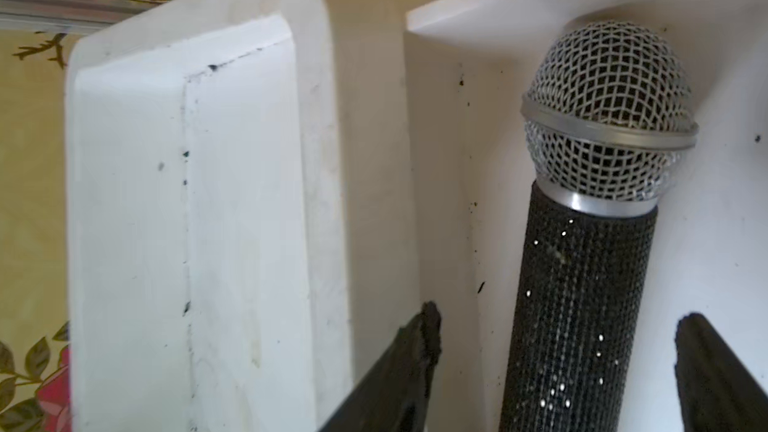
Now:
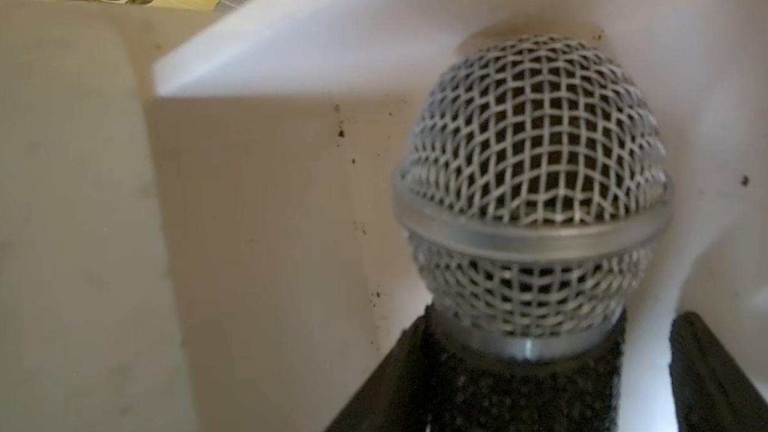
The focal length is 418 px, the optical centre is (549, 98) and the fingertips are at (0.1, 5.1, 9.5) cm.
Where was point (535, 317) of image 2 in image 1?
[599, 181]
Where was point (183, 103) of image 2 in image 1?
[416, 36]
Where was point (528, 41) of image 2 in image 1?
[613, 23]
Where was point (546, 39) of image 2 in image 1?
[625, 23]
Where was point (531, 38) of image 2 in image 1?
[615, 22]
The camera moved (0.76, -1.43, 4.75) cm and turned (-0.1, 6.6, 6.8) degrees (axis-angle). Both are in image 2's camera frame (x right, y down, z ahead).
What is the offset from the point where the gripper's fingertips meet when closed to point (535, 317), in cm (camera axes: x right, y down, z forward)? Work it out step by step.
Match in image 1: (599, 181)
Lens distortion: small
Without the rotation = (599, 181) rotated by (0.1, -6.6, -6.8) degrees = (560, 176)
Disparity in y = 176 - 317 = -141 px
Pixels from centre = 176 - 98 = 78 px
Depth = (focal length * move down - pixels from centre * move ahead) / disparity = (418 * (-1.43) - 78 * 4.75) / (-141) = (-597.74 - 370.5) / (-141) = -968.24 / (-141) = 6.9 cm
Right of the camera: about -0.2 cm
Down from the camera: about 3.4 cm
Offset = (right, down, depth) - fingertips = (-0.2, 3.4, 6.9) - (0.1, 5.1, 9.5) = (-0.3, -1.7, -2.6) cm
Would closing now pinch that exact spot? no
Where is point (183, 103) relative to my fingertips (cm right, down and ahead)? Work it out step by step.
Match in image 1: (416, 36)
Lens distortion: small
Without the rotation = (416, 36) rotated by (0.1, -6.6, -6.8) degrees = (354, 52)
Disparity in x = 354 - 183 = 171 px
Pixels from centre = 354 - 549 = -195 px
Depth = (focal length * move right - pixels from centre * move ahead) / disparity = (418 * 0.76 - (-195) * 4.75) / 171 = (317.68 - (-926.25)) / 171 = 1243.93 / 171 = 7.3 cm
Right of the camera = (x - centre x) * depth / focal length = (183 - 549) * 7.3 / 418 = -6.4 cm
Down from the camera = (y - centre y) * depth / focal length = (103 - 98) * 7.3 / 418 = 0.1 cm
Offset = (right, down, depth) - fingertips = (-6.4, 0.1, 7.3) - (0.1, 5.1, 9.5) = (-6.5, -5.0, -2.2) cm
Would closing now pinch that exact spot? no
